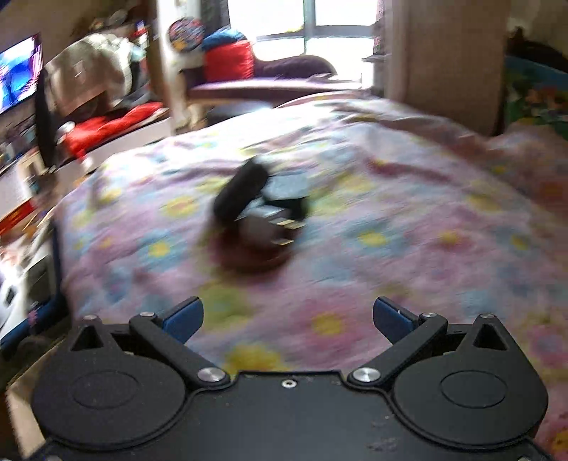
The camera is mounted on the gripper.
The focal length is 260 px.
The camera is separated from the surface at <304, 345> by 7.1 inches.
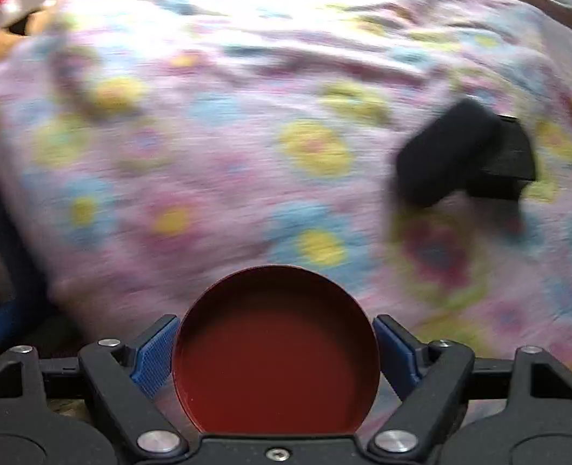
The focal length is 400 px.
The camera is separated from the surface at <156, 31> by 15.6 inches.
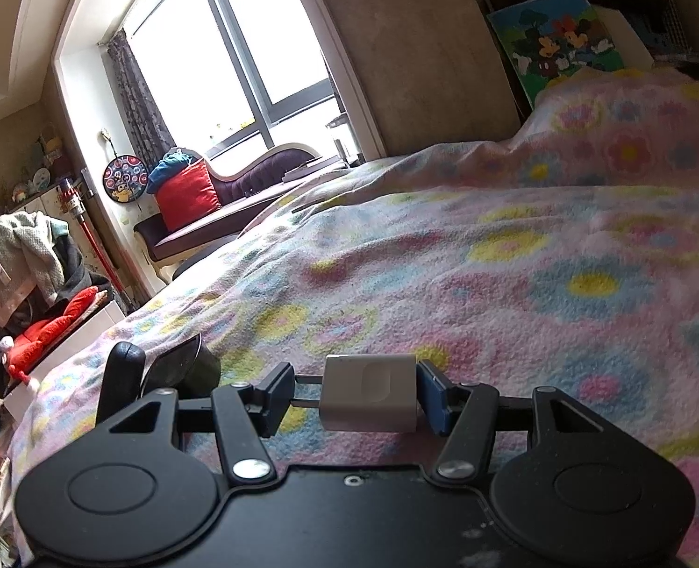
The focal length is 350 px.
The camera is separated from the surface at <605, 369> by 4.4 inches.
